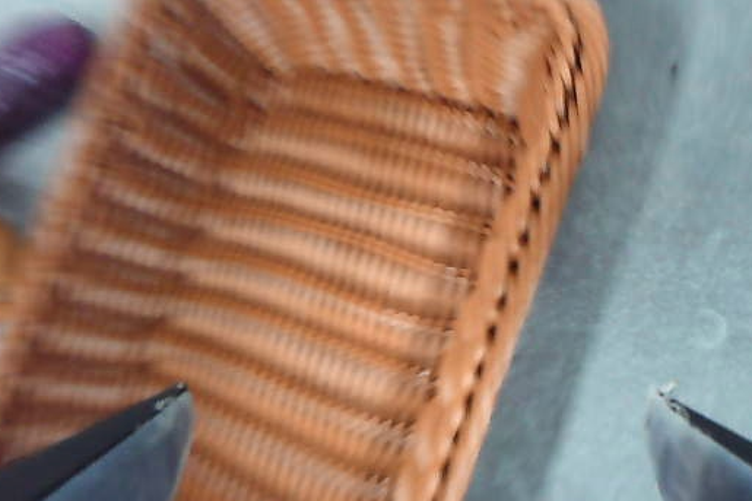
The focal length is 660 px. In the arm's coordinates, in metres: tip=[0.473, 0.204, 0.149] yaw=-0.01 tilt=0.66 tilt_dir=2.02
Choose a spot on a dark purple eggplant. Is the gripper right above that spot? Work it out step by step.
Dark purple eggplant: at (28, 78)
Where the gripper would land: (536, 411)
Gap right in the image ≈ -0.232 m
Gap up in the image ≈ 0.152 m
Image right, in the arm's axes = (cos(yaw), sin(yaw)) = (cos(-0.01), sin(-0.01)) = (1.000, -0.010)
Image up, in the arm's axes = (-sin(yaw), cos(yaw)) = (0.010, 1.000)
Move = gap right × image right + gap up × image up = -0.232 × (1.000, -0.010) + 0.152 × (0.010, 1.000) = (-0.230, 0.154) m
Goal = tip + move = (0.473, 0.204) + (-0.230, 0.154) = (0.243, 0.358) m
Length of the move = √((-0.230)² + 0.154²) = 0.277 m
Lined up (within 0.02 m)? 0.277 ≥ 0.02, so no
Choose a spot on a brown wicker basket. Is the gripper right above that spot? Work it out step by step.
Brown wicker basket: at (300, 221)
Where the gripper would land: (536, 411)
Gap right in the image ≈ -0.100 m
Gap up in the image ≈ 0.079 m
Image right, in the arm's axes = (cos(yaw), sin(yaw)) = (cos(-0.01), sin(-0.01)) = (1.000, -0.010)
Image up, in the arm's axes = (-sin(yaw), cos(yaw)) = (0.010, 1.000)
Move = gap right × image right + gap up × image up = -0.100 × (1.000, -0.010) + 0.079 × (0.010, 1.000) = (-0.099, 0.080) m
Goal = tip + move = (0.473, 0.204) + (-0.099, 0.080) = (0.374, 0.284) m
Length of the move = √((-0.099)² + 0.080²) = 0.127 m
Lined up (within 0.02 m)? 0.127 ≥ 0.02, so no
